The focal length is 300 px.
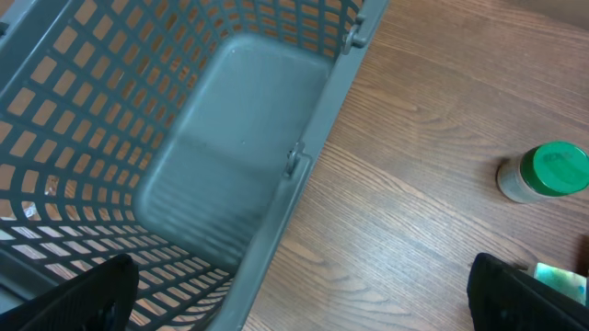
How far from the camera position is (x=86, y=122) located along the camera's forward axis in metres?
0.341

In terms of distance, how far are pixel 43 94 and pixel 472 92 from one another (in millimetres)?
567

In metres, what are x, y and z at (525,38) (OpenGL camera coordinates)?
(0.383, 0.214, -0.494)

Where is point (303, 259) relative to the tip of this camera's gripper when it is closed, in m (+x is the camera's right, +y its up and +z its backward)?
(0.012, -0.105, -0.346)

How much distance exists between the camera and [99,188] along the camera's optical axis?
389 mm

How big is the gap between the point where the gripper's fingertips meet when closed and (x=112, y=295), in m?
0.049

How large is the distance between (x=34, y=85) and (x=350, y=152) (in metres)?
0.389

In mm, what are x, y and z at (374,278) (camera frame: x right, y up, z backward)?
(112, -160, -424)

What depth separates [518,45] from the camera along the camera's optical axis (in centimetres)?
49.2

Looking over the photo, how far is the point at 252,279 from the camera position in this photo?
179mm

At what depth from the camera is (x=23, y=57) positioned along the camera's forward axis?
0.261m

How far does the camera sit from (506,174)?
0.411m

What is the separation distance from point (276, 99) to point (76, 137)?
272mm

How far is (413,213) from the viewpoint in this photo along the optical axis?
17.35 inches

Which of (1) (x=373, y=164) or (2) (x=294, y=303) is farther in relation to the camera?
(1) (x=373, y=164)

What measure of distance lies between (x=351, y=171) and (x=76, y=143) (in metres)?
0.362

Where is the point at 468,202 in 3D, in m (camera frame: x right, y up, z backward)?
(0.255, -0.054, -0.436)

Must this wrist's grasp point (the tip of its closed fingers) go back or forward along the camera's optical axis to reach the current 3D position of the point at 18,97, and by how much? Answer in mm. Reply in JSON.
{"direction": "forward", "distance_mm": 174}

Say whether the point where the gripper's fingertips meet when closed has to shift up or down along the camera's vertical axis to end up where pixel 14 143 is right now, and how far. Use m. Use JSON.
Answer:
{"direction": "up", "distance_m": 0.055}

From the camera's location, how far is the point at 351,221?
0.447 meters

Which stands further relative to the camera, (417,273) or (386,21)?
(386,21)

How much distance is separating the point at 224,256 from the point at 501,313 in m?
0.398

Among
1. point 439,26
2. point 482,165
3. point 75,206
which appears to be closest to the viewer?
point 75,206

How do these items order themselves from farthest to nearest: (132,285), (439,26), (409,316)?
1. (439,26)
2. (409,316)
3. (132,285)

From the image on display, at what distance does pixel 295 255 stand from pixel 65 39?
1.224 ft

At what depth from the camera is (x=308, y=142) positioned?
198mm

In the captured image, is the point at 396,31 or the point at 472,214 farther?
the point at 396,31
